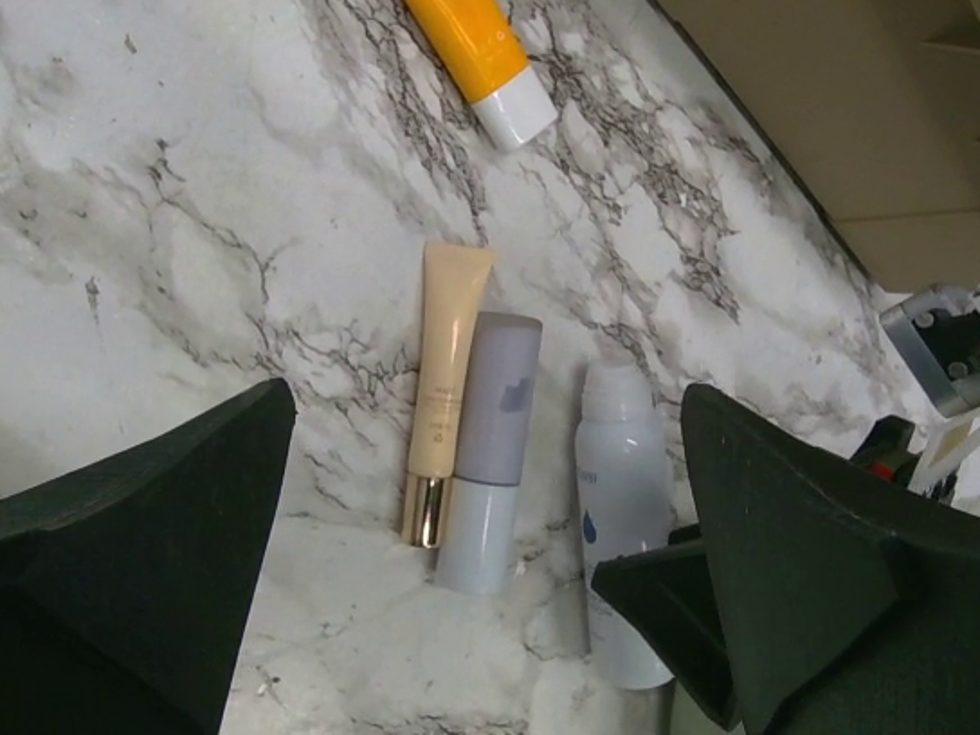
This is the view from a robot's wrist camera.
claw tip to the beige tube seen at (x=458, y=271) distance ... 6.2in
